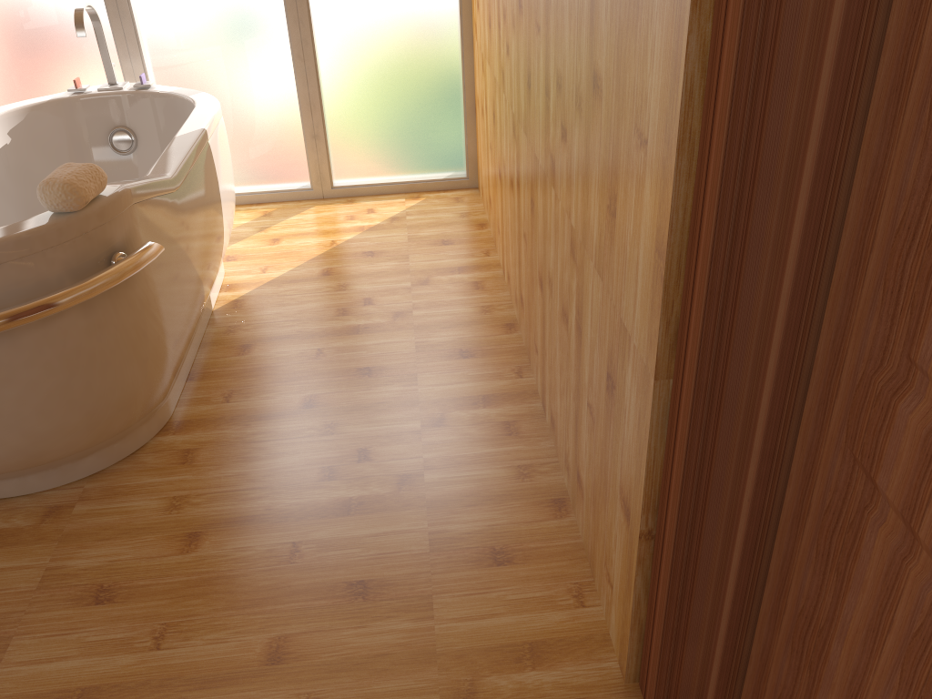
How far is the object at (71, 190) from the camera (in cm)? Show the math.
Opposite edges: (36, 187), (105, 187)
Physical size ≈ 14.4 cm
Size in the image = 105 - 36 = 69 px
Focal length ≈ 810 px
Distance = focal length × physical size / size in the image = 810 × 14.4 / 69 = 169.0 cm
